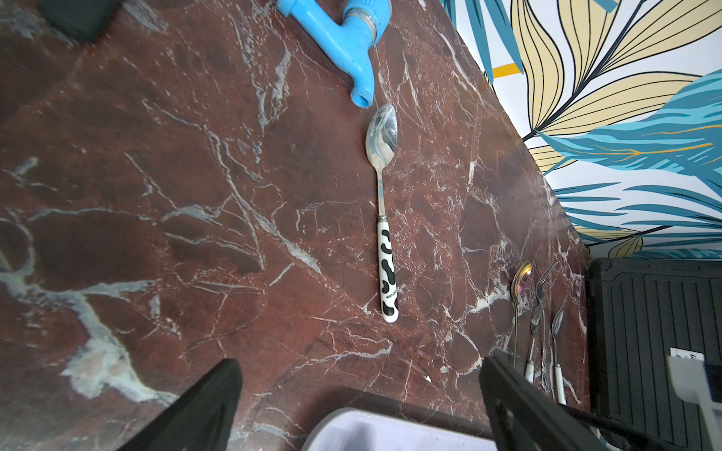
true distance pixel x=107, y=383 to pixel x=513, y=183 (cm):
50.2
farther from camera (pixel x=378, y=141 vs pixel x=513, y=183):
pixel x=513, y=183
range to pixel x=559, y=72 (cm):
38.8
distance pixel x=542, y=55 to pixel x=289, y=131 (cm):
41.2
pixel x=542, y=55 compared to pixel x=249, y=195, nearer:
pixel x=249, y=195
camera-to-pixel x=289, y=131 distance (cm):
19.1
